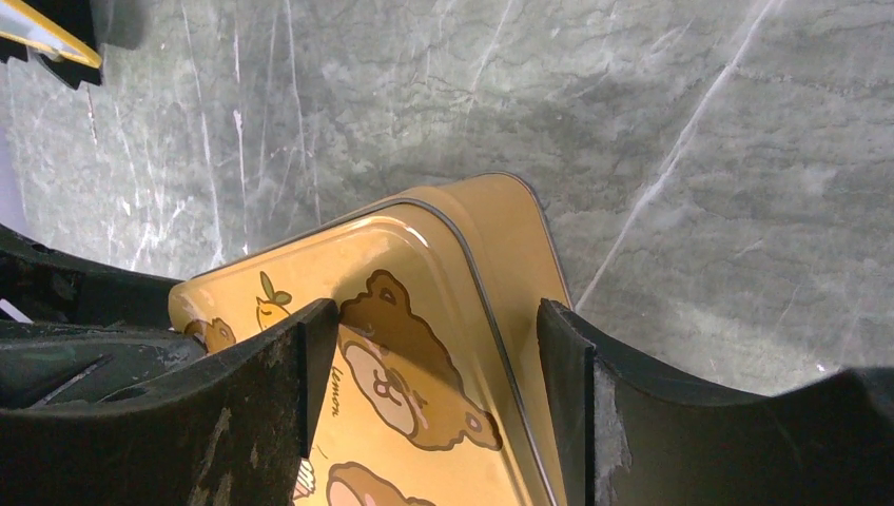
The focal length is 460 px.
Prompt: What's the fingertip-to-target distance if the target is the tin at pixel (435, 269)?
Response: 1.2 inches

